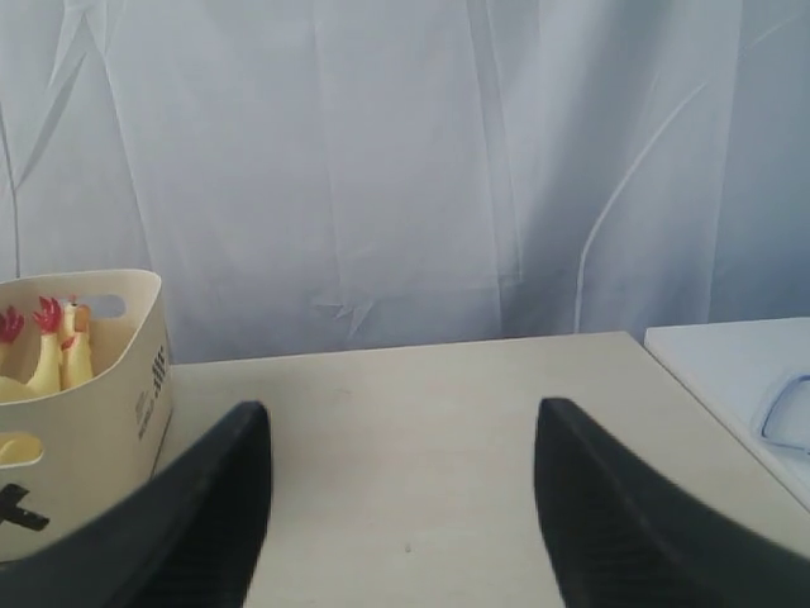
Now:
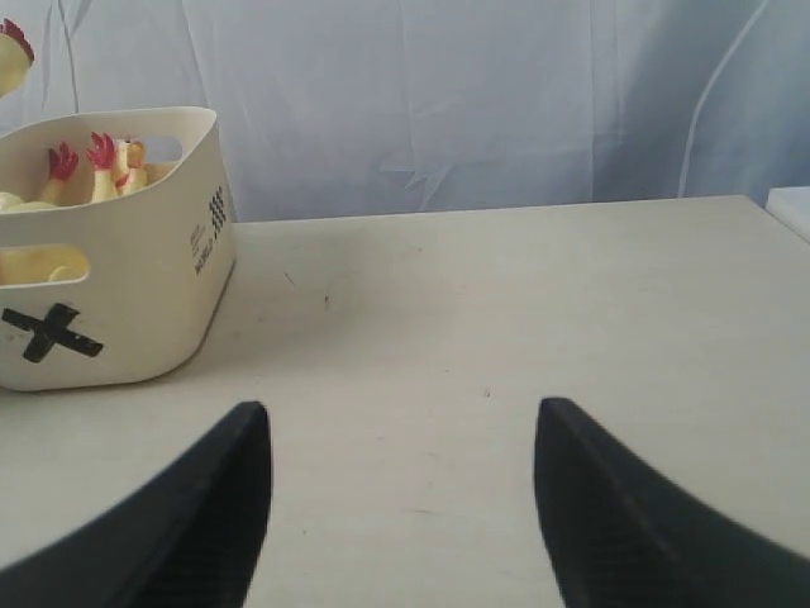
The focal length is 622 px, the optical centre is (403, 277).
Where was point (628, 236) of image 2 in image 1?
[529, 375]
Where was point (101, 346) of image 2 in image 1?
[48, 520]
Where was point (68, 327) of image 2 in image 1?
[18, 504]
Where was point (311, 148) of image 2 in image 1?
[246, 287]
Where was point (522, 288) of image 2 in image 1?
[437, 432]
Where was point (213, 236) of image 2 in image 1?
[154, 396]
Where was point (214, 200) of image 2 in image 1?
[156, 362]
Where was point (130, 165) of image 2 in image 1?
[77, 329]
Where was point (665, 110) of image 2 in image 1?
[557, 255]
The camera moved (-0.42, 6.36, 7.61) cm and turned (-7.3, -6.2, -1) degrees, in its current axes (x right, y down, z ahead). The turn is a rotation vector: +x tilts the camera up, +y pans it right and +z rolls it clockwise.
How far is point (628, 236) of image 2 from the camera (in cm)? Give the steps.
Match in image 1: (529, 375)
Lens distortion: small
With the camera's turn undone = (529, 375) rotated by (7.3, 6.2, 1) degrees = (598, 299)
Parallax in y = 299 - 236 = 63 px
Pixels from centre = 299 - 277 = 22 px
Depth = (focal length * move down - pixels from centre * move ahead) / parallax = (622 * 6.36 - 22 * 7.61) / 63 = (3955.92 - 167.42) / 63 = 3788.5 / 63 = 60.1 cm
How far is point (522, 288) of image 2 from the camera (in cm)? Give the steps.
Match in image 1: (437, 432)
Lens distortion: small
With the camera's turn undone = (437, 432) rotated by (7.3, 6.2, 1) degrees = (502, 352)
Parallax in y = 352 - 288 = 64 px
Pixels from centre = 352 - 277 = 75 px
Depth = (focal length * move down - pixels from centre * move ahead) / parallax = (622 * 6.36 - 75 * 7.61) / 64 = (3955.92 - 570.75) / 64 = 3385.17 / 64 = 52.9 cm
